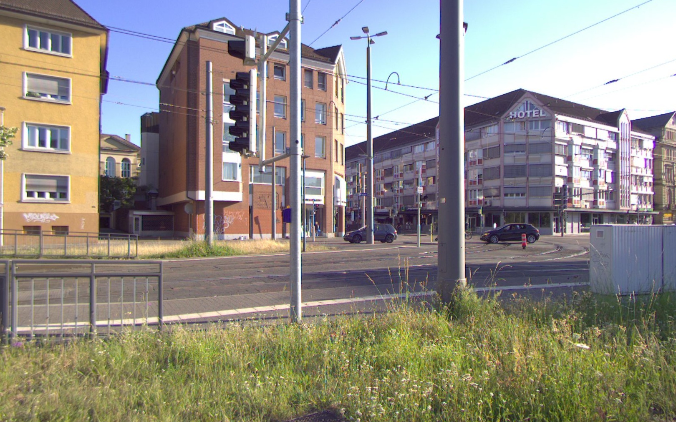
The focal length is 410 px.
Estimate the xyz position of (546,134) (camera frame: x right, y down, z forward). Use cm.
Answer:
(2930, -1046, 5956)

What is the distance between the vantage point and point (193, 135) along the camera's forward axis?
34148 millimetres

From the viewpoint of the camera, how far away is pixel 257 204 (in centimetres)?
3718

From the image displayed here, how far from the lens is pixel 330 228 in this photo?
41.5 m

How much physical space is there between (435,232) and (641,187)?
85327 millimetres

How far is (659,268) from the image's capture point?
23.4 feet

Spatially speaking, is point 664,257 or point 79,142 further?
point 79,142

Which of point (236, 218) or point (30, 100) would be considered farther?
point (236, 218)

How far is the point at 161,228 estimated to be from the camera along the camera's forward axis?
41.9 m

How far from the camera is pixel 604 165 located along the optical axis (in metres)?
67.8

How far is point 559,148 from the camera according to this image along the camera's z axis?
204 ft

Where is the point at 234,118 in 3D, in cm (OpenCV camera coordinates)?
(-188, -161, 737)

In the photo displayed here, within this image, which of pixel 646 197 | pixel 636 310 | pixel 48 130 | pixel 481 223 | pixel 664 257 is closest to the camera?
pixel 636 310

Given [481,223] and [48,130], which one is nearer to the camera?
[48,130]

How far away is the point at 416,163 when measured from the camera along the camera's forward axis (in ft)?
255

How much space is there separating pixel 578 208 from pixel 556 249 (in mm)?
50404

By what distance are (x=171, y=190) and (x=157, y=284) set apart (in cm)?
3206

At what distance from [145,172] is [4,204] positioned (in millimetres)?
48311

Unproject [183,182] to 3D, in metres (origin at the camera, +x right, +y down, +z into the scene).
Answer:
(-12.91, -2.26, 33.72)

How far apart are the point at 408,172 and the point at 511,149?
74.6 ft

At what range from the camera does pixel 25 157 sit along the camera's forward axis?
26740mm

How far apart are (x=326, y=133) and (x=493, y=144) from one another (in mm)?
32332

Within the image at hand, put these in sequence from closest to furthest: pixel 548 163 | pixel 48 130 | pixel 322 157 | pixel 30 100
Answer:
pixel 30 100 → pixel 48 130 → pixel 322 157 → pixel 548 163
